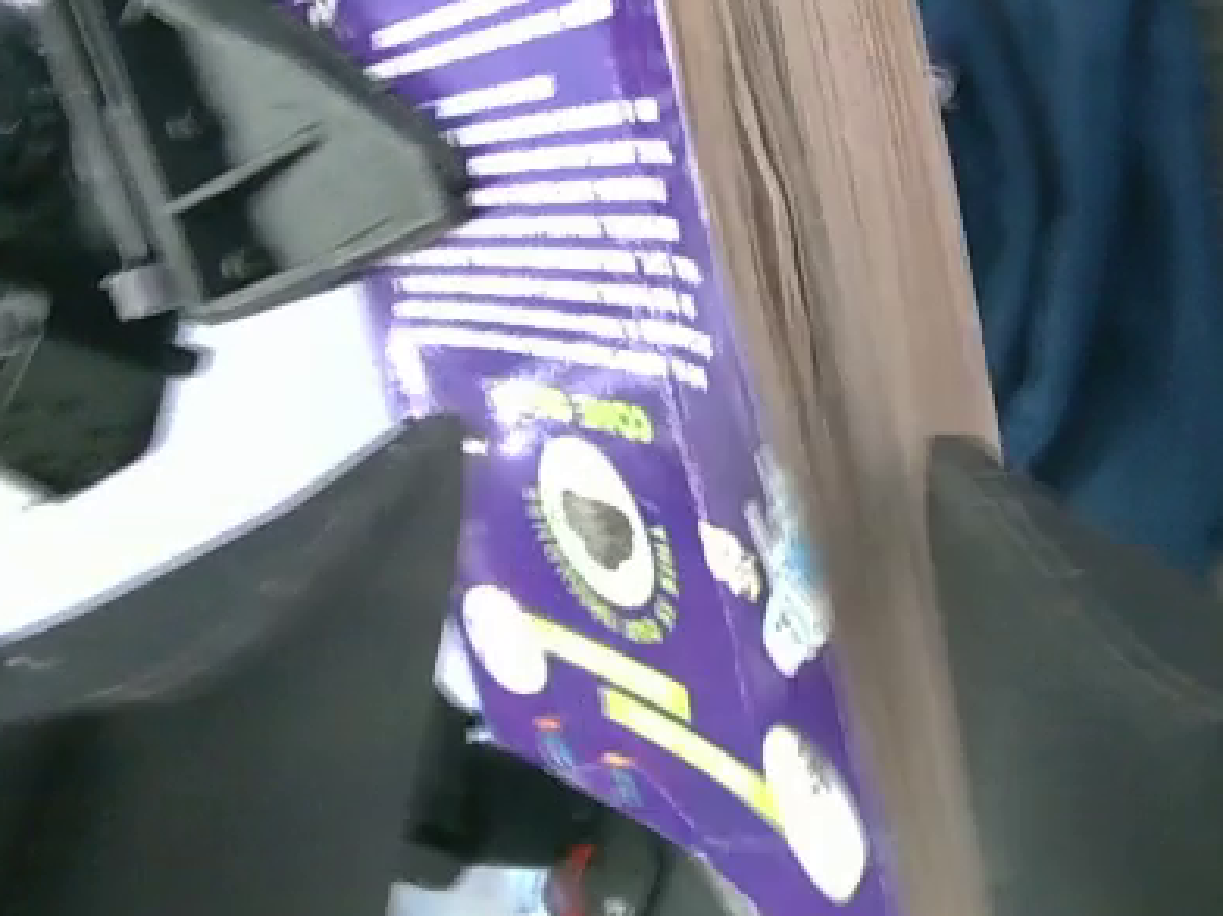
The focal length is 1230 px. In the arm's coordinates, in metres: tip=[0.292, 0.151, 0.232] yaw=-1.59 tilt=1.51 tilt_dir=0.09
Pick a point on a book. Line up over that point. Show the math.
Book: pixel (652, 236)
Spot straight below the gripper: (720, 447)
Error right in the picture: about 0.010 m (measured parallel to the ground, though from here the point appears left of the landing spot)
Error up in the picture: about 0.021 m
Picture right, in the arm's axes = (cos(yaw), sin(yaw)) = (cos(-1.59), sin(-1.59)) = (-0.019, -1.000)
Picture up, in the arm's axes = (-sin(yaw), cos(yaw)) = (1.000, -0.019)
Move = error right * picture right + error up * picture up = 0.010 * (-0.019, -1.000) + 0.021 * (1.000, -0.019) = (0.021, -0.010) m
New position = tip + move = (0.292, 0.151) + (0.021, -0.010) = (0.313, 0.141) m
Distance to move = sqrt(0.021^2 + (-0.010)^2) = 0.023 m
Lined up before moving (within 0.02 m)? 0.023 >= 0.02, so no
